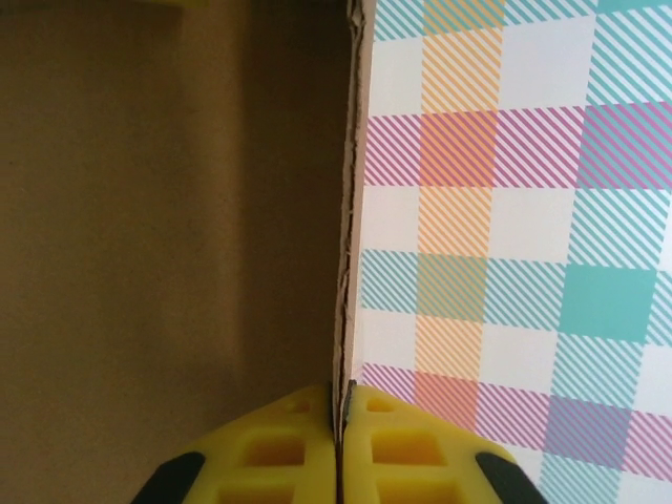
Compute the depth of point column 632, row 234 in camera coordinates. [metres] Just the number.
0.447
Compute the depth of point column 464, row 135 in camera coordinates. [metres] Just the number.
0.489
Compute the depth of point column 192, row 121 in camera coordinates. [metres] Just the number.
0.113
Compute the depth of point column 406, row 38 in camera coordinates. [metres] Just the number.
0.487
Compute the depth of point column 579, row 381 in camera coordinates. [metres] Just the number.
0.507
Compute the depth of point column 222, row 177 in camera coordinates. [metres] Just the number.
0.114
